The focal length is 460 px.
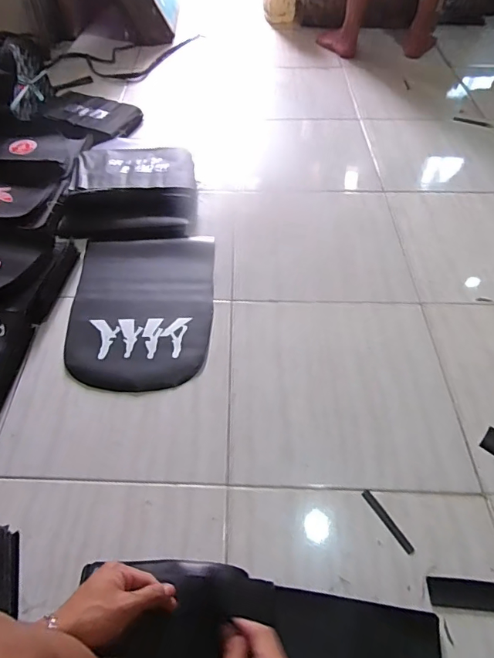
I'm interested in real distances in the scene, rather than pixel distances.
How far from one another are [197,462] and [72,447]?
0.708 ft

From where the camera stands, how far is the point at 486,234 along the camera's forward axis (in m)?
1.12

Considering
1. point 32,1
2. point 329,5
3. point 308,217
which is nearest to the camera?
point 308,217

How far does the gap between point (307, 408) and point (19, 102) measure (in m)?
1.24

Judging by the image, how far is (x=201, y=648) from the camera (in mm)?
529

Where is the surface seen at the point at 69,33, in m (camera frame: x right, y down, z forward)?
(-0.769, -1.282, 1.893)

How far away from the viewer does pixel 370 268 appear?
3.464ft

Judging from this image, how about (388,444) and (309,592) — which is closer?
(309,592)

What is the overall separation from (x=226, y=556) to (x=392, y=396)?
402 mm

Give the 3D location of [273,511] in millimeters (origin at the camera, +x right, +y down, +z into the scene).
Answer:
(40, 284, 722)

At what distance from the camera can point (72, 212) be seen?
3.530ft

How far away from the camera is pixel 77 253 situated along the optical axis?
40.52 inches

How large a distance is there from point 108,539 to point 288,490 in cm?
28.6

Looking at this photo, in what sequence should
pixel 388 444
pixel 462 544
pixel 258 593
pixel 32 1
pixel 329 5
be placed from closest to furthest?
pixel 258 593 < pixel 462 544 < pixel 388 444 < pixel 32 1 < pixel 329 5

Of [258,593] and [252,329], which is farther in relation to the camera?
[252,329]

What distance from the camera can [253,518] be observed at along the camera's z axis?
2.346 feet

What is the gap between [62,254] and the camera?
3.325 feet

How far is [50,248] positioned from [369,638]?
929 mm

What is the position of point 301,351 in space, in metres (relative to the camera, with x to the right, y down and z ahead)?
(0.105, 0.044, 0.912)

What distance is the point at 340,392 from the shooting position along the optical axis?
859 mm

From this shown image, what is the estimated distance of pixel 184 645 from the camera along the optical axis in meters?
0.52

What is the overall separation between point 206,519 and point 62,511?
225 mm

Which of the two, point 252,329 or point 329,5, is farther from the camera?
point 329,5
